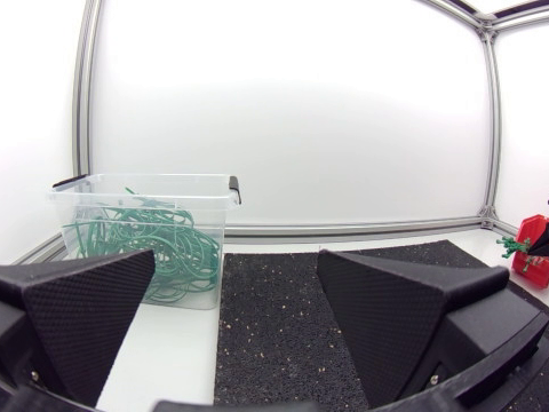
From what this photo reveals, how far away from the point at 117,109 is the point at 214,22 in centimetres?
32.6

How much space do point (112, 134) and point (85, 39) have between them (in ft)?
0.88

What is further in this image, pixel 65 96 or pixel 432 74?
pixel 432 74

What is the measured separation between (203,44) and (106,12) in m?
0.31

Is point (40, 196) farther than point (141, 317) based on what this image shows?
Yes

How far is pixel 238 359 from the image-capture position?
0.25 metres

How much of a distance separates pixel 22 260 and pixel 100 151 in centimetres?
35.0

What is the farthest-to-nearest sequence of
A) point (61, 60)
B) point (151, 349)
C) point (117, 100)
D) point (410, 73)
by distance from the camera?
point (410, 73) > point (117, 100) > point (61, 60) > point (151, 349)

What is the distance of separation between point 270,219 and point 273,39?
0.45m

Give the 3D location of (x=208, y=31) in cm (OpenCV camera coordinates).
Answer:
(-14.5, -41.9, 50.6)

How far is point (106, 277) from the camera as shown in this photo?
0.06 m

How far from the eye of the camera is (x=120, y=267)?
7.2cm

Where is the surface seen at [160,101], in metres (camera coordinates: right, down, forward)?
(-0.265, -0.248, 0.536)

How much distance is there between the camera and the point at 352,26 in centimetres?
55.3

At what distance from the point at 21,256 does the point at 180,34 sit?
0.61m

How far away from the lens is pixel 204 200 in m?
0.29

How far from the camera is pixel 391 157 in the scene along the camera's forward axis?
666mm

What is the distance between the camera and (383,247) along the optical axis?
57.8cm

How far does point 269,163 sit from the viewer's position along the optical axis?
61.8cm

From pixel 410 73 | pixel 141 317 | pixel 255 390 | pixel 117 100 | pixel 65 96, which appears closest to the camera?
pixel 255 390

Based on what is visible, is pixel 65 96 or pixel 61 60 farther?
pixel 65 96

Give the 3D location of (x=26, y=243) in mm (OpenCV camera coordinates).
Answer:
(-461, 84, 320)

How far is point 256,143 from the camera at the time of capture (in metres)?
0.60
